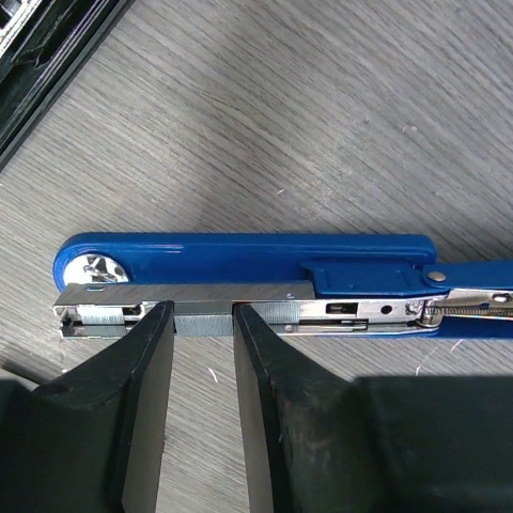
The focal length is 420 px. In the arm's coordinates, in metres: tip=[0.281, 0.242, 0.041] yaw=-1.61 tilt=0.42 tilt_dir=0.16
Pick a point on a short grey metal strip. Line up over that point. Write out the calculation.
Short grey metal strip: pixel (205, 322)
Going straight down, the gripper lands at: (203, 306)
Error right in the image ≈ 0.000 m
Error up in the image ≈ -0.006 m
Image right, in the arm's axes = (cos(yaw), sin(yaw)) = (cos(-1.61), sin(-1.61)) = (-0.039, -0.999)
Image up, in the arm's axes = (-sin(yaw), cos(yaw)) = (0.999, -0.039)
Move = error right × image right + error up × image up = 0.000 × (-0.039, -0.999) + (-0.006) × (0.999, -0.039) = (-0.006, 0.000) m
Goal = tip + move = (0.281, 0.242) + (-0.006, 0.000) = (0.275, 0.242) m
Distance to move = √((-0.006)² + 0.000²) = 0.006 m
Lined up already (within 0.02 m)? 0.006 < 0.02, so yes
